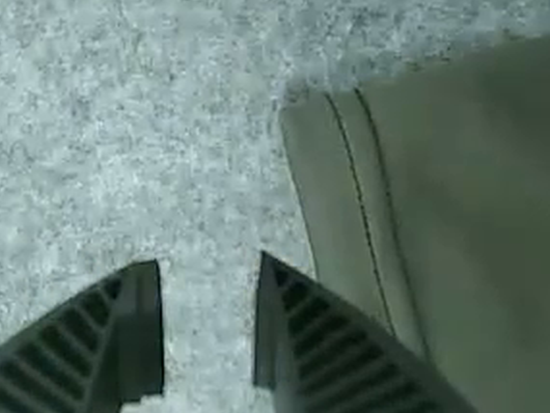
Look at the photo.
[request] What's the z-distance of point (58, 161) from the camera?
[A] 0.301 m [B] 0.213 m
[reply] [B]
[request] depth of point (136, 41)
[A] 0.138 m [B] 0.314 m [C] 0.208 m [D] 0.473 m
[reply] [C]
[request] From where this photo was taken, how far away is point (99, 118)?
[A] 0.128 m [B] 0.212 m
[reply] [B]
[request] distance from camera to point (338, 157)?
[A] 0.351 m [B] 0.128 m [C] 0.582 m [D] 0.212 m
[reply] [D]
